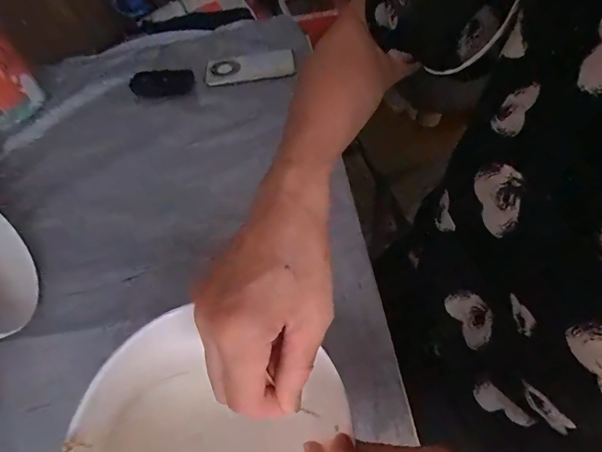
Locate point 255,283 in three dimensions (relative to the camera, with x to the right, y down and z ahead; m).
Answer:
(-0.023, 0.030, 0.189)

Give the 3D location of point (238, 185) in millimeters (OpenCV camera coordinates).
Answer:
(-89, -57, 523)

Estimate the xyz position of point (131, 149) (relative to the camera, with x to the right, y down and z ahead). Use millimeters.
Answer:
(-258, -117, 562)

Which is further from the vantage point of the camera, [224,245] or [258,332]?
[224,245]

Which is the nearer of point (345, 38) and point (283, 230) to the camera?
point (283, 230)

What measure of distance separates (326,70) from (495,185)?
0.538 ft

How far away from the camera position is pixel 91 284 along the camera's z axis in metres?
0.45

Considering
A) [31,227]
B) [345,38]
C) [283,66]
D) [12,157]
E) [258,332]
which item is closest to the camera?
[258,332]

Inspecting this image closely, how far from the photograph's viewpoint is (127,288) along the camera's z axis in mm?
442

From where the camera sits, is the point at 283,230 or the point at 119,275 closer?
the point at 283,230

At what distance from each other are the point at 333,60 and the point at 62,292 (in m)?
0.40

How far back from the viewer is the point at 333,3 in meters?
1.30

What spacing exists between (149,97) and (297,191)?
20.18 inches

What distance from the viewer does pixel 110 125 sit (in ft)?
2.01

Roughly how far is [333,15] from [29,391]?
1.28m

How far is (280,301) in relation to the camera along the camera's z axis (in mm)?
195

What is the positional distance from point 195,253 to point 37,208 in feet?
0.85

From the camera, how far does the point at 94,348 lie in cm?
40.8

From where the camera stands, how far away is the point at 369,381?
366mm

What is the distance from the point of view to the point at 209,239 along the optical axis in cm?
46.8

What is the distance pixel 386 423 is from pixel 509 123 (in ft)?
0.90

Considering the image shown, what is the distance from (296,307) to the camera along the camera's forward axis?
201 mm

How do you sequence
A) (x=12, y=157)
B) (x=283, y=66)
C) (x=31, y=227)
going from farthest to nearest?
(x=283, y=66) > (x=12, y=157) > (x=31, y=227)
